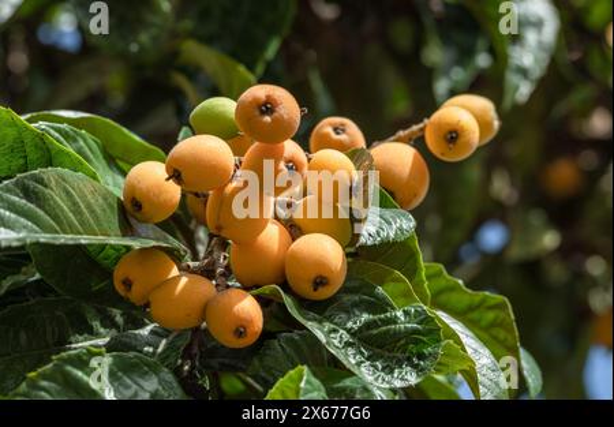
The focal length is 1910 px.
* **the loquat fruit at 201,163 width (real):** 3 cm
* **straight-line distance the loquat fruit at 201,163 to the bunch of fruit on branch at 261,183:** 3 cm
* **the bunch of fruit on branch major axis length:** 22 cm
* **depth reading for the bunch of fruit on branch:** 100 cm
